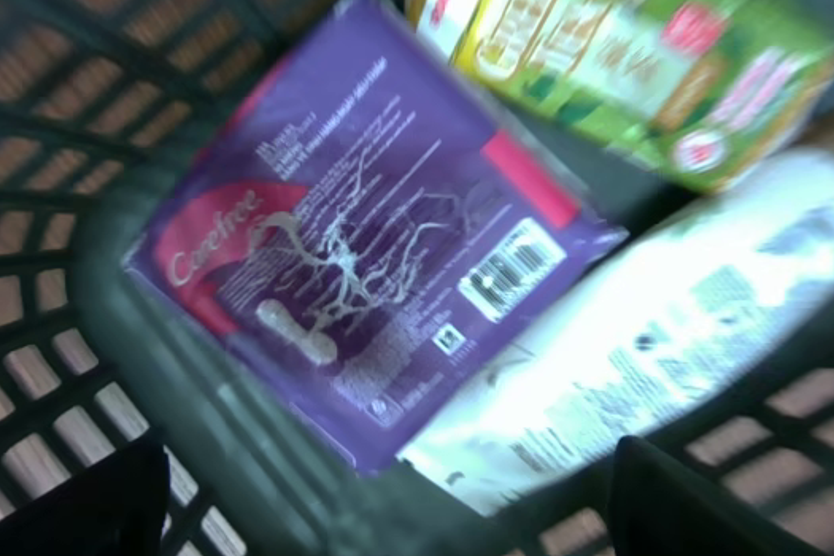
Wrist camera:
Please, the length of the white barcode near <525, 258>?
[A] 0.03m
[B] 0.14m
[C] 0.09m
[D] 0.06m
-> [A] 0.03m
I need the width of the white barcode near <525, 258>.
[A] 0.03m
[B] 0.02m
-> [B] 0.02m
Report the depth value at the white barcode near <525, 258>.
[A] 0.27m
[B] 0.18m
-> [B] 0.18m
